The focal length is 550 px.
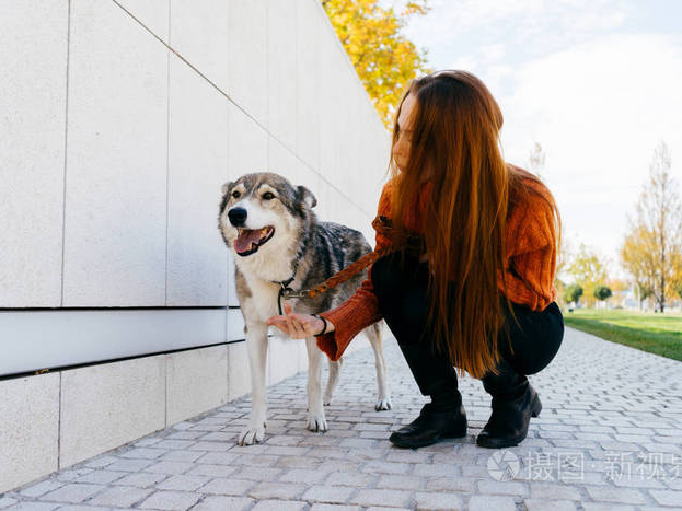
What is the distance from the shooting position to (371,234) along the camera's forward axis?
13634 mm

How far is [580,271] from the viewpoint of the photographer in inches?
2417

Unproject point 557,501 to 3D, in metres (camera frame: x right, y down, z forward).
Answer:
(0.86, 0.97, 2.17)

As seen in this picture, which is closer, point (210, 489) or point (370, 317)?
point (210, 489)

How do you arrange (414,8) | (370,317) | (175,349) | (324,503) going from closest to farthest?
(324,503)
(370,317)
(175,349)
(414,8)

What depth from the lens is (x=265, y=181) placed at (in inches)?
134

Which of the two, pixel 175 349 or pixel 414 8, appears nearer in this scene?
pixel 175 349

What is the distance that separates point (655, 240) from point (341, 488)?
3836cm

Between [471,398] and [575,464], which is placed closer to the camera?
[575,464]

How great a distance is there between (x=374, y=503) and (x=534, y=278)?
140cm

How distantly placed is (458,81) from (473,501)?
1917 millimetres

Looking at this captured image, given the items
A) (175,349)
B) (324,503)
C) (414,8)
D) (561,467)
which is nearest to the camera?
(324,503)

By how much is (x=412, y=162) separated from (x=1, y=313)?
1.98 m

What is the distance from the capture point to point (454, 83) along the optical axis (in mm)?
2712

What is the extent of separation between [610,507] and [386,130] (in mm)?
15914

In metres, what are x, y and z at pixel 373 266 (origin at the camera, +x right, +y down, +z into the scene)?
(0.19, 0.06, 3.15)

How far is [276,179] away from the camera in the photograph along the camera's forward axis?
3.48 meters

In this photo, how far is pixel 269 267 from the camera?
3451mm

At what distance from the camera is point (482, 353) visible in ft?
9.26

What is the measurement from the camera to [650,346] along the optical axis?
33.1ft

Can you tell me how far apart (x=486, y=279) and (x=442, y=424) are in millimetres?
909

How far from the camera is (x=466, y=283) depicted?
278 cm

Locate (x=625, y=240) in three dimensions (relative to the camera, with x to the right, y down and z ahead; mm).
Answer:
(19231, -1037, 37048)
